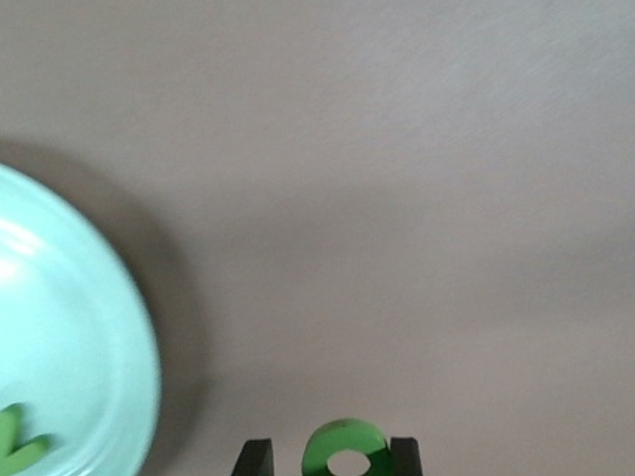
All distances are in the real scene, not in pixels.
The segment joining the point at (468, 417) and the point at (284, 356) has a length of 4 inches.
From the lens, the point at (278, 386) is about 11 inches away.
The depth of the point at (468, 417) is 11 inches.
